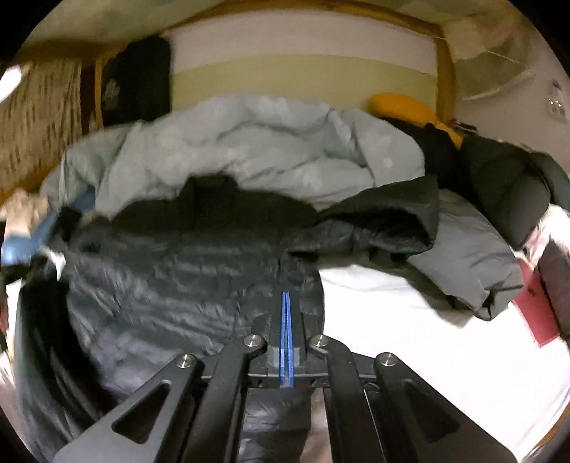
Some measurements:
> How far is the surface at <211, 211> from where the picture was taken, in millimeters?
The depth is 490 mm.
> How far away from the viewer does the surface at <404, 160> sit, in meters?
0.565 m.
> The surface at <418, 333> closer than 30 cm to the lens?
yes
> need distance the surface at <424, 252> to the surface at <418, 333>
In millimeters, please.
roughly 105 mm
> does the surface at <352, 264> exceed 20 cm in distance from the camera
yes
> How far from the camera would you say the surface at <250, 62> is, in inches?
The camera is 31.1 in from the surface at <250, 62>.
